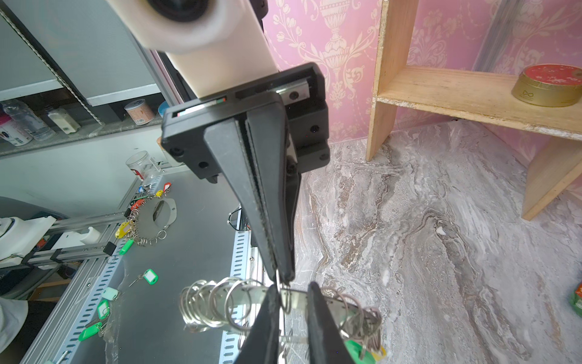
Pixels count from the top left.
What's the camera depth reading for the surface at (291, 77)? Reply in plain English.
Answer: 12.3 cm, roughly.
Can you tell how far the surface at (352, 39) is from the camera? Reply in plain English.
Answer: Roughly 60.9 cm.
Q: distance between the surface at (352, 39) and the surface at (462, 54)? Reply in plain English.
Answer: Roughly 37.1 cm in a straight line.
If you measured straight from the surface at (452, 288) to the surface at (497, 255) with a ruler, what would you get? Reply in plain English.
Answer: Close to 13.0 cm.
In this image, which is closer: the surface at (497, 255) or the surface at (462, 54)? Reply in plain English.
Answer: The surface at (497, 255), it seems.
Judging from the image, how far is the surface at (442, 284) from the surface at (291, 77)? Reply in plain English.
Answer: About 49.8 cm.
